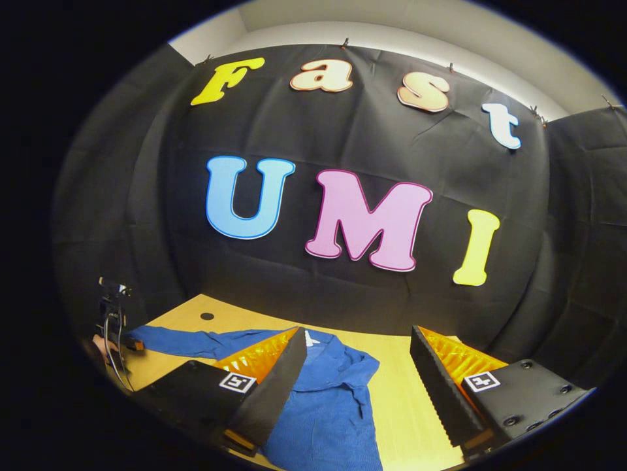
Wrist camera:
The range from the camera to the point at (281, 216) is 662 mm.
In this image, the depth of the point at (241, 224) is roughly 683 mm.
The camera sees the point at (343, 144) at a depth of 597 mm.
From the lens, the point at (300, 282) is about 694 mm away.
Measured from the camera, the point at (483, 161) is 529 mm away.
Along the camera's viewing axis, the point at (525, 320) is 473 mm out.
